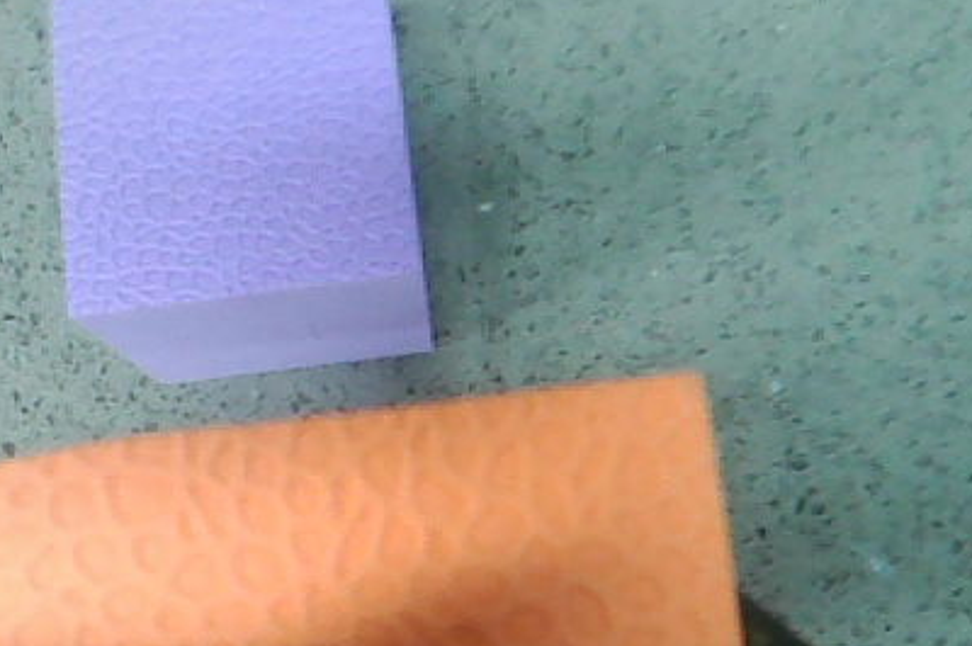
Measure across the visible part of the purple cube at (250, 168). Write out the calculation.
Physical size ≈ 5.9 cm
Opposite edges: (61, 193), (406, 149)
Apparent size = sqrt((406 - 61)^2 + (193 - 149)^2) = 348 px
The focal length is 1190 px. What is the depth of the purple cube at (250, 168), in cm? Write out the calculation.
Distance = focal length * physical size / apparent size = 1190 * 5.9 / 348 = 20.2 cm
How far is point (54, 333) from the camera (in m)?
0.261
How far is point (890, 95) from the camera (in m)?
0.253
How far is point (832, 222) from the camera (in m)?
0.249
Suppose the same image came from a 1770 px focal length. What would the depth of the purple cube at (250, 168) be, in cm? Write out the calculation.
Distance = focal length * physical size / apparent size = 1770 * 5.9 / 348 = 30.0 cm
